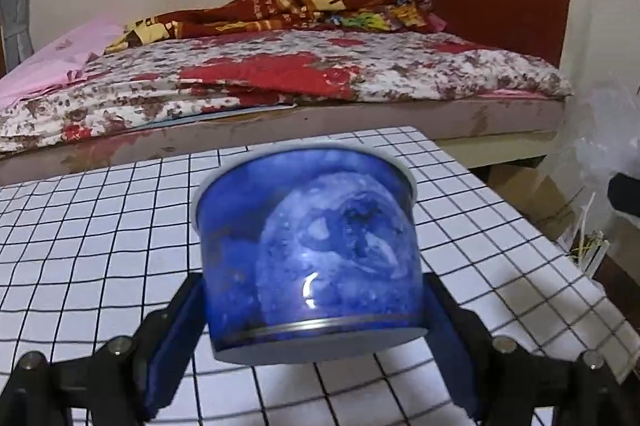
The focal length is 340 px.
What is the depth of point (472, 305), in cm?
26.5
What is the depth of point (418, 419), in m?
0.184
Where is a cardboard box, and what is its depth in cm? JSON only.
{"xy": [529, 190], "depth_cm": 99.0}
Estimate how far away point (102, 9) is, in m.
1.443
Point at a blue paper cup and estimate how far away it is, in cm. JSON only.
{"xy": [309, 244], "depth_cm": 8.2}
